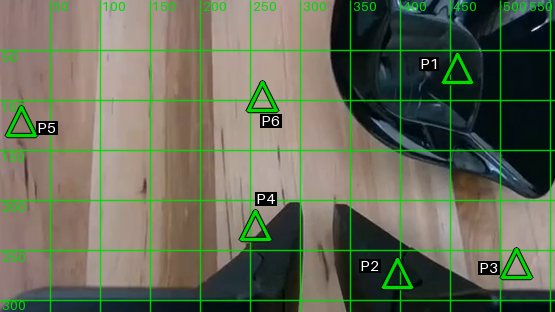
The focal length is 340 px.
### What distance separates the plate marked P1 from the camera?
About 4.6 inches

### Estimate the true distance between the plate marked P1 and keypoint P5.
About 6.3 inches

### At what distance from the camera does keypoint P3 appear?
About 4.7 inches

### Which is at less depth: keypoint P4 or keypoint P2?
Keypoint P2

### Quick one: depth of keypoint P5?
About 5.0 inches

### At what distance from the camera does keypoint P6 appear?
About 5.2 inches

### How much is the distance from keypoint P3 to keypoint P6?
About 4.5 inches

